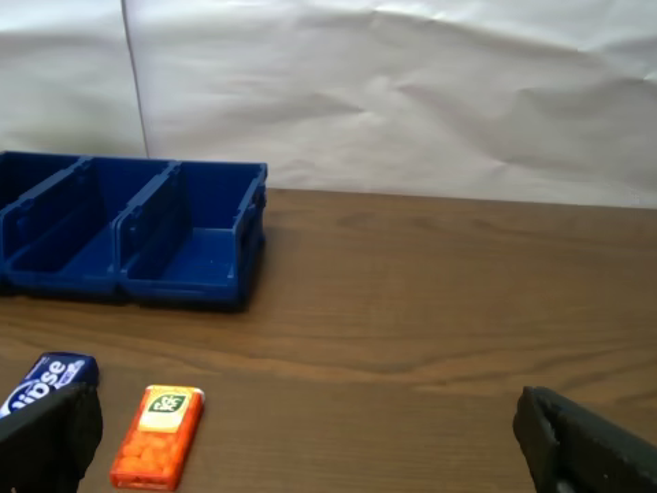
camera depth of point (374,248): 491 mm
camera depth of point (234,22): 516 mm
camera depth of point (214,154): 598 mm
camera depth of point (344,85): 546 mm
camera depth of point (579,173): 586 mm
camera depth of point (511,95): 542 mm
